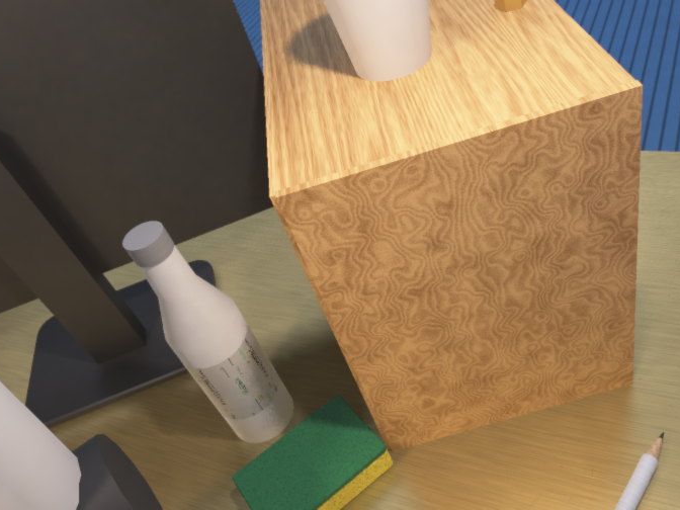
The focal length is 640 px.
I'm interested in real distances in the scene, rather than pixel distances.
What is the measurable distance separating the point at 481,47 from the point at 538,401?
283 mm

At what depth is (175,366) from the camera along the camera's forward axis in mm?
670

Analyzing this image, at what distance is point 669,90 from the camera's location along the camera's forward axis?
187.4 centimetres

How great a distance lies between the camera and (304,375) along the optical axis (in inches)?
24.55

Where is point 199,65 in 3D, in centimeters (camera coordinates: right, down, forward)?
(-12.1, -16.4, 55.9)

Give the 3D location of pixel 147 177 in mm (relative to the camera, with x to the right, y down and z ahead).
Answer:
(-181, -73, 613)

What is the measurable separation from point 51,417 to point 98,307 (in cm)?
12.5

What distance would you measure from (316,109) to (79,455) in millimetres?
259

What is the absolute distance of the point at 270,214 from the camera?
83.3 centimetres

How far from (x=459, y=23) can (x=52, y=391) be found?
0.556 m

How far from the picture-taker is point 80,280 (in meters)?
0.635

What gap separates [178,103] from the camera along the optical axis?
0.576 meters

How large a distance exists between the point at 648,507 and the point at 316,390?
0.971 feet

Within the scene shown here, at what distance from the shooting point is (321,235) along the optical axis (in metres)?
0.376

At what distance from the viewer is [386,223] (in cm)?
37.6

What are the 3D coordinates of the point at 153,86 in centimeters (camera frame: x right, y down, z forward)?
(-16.1, -14.6, 56.2)

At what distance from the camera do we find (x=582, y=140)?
352 millimetres
